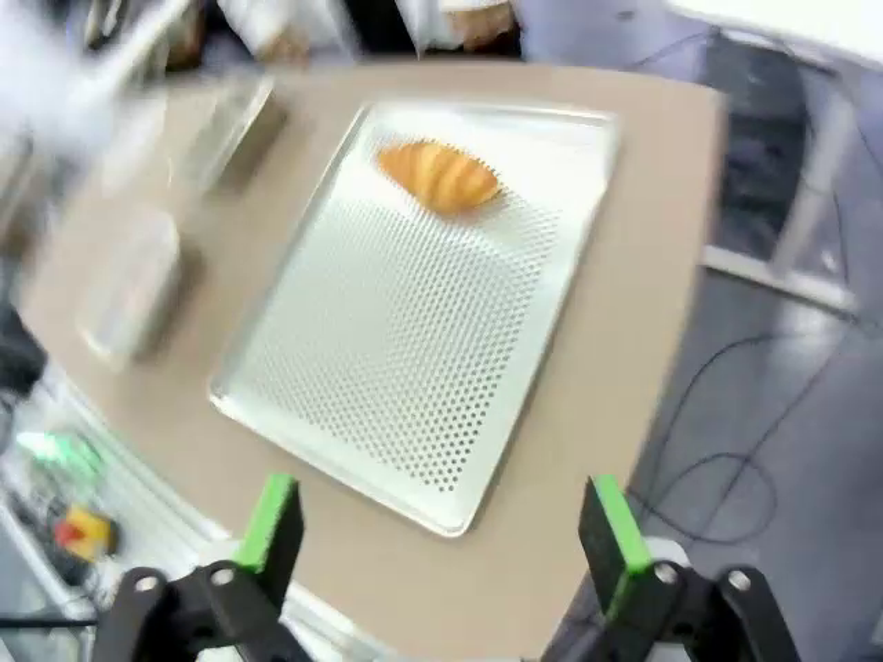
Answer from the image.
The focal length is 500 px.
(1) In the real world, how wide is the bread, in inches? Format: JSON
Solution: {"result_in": 2.5}
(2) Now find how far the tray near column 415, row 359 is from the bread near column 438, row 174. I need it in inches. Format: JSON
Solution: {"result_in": 6.7}
